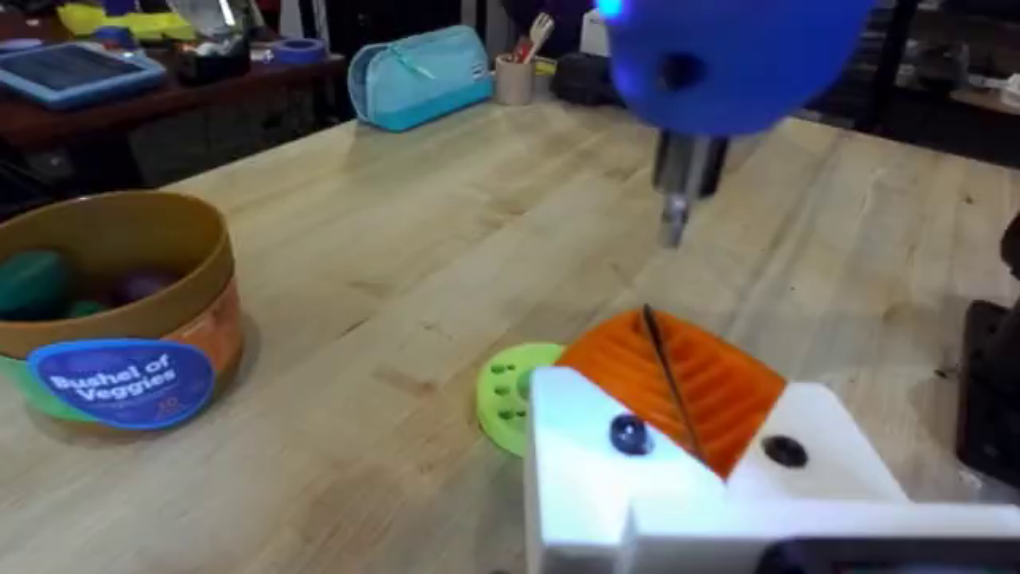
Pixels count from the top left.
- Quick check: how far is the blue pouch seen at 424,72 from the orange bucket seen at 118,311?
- Somewhere around 57.1 cm.
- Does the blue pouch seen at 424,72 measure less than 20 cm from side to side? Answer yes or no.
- Yes
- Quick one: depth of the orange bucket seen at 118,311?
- 29.3 cm, roughly.
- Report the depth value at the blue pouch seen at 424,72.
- Depth: 77.0 cm.
